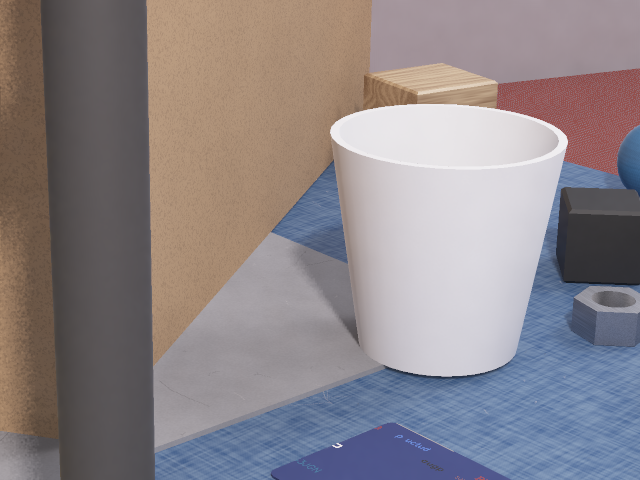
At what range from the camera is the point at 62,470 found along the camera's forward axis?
343mm

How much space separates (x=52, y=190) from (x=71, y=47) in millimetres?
33

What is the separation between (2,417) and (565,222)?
25.1cm

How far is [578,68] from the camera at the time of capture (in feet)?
15.157

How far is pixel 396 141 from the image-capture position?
0.559m

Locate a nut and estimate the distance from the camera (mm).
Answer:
(607, 316), 553 mm

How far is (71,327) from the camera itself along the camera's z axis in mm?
326

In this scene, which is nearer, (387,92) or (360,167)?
(360,167)

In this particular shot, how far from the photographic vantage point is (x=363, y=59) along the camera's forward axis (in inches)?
31.86

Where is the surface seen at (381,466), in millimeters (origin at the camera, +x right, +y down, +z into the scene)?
(19, 70, 464)

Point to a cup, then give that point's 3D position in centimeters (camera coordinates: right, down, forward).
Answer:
[444,230], at (4.1, -0.3, 49.7)

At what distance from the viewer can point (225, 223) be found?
0.593m

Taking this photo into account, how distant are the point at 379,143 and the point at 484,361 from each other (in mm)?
90

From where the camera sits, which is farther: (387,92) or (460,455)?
(387,92)

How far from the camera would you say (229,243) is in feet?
1.974

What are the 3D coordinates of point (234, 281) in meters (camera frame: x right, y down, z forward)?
(-0.034, 0.017, 0.604)

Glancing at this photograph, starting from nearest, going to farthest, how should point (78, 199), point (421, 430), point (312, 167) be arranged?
point (78, 199), point (421, 430), point (312, 167)

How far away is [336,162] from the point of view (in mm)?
519
